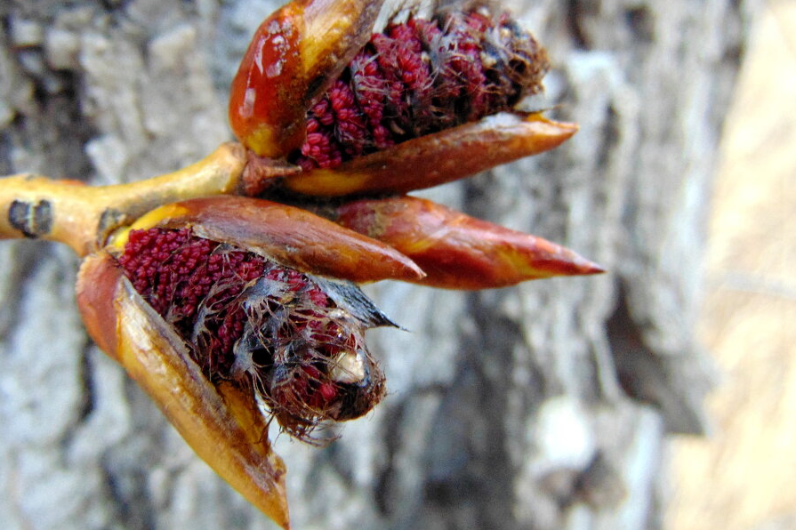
what's the real distance the bud near <242, 325> to the pointed bud scale near <285, 236>
In cm, please. Number only.
0.7
What size is the pointed bud scale near <285, 236> along its longest edge? In cm, please. Number only.
1.9
Give me the depth of the bud near <242, 325>. In cm, please. Number only.
5.5
Could you estimate how far the pointed bud scale near <285, 236> is from the camera? In cm, please. Number only.
5.6
